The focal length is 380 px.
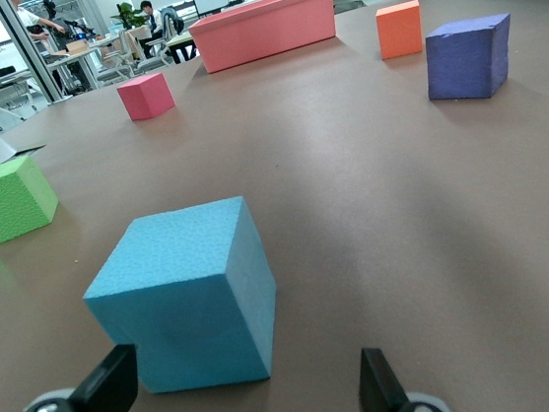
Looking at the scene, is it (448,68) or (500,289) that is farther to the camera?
(448,68)

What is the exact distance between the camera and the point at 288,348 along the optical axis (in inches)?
7.14

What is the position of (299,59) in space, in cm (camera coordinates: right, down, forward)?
(4.9, -29.0, 76.2)

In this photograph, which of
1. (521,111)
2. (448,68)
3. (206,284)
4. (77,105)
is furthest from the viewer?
(77,105)

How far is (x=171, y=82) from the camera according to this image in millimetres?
949

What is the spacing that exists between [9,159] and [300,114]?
561 mm

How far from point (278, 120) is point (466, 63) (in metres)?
0.214

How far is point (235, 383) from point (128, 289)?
2.70 inches

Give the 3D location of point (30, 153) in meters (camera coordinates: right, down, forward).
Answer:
(-0.454, -0.098, 0.709)

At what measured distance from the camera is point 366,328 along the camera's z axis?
0.179 metres

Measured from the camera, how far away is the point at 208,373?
0.167m

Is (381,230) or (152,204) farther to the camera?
(152,204)

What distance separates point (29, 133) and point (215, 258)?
0.953 metres

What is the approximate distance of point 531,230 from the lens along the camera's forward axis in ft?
0.666

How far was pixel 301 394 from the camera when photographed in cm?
15.9

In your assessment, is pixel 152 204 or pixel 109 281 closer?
pixel 109 281

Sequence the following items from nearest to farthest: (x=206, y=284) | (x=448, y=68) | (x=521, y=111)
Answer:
(x=206, y=284) < (x=521, y=111) < (x=448, y=68)

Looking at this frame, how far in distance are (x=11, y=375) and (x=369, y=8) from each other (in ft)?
3.977

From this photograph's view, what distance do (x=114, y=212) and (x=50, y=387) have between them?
7.86 inches

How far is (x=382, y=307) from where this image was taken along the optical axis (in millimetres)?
187

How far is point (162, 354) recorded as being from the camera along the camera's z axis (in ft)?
0.530

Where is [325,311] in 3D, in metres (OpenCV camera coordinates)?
(0.026, 0.055, 0.194)

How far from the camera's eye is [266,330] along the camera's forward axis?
179 millimetres
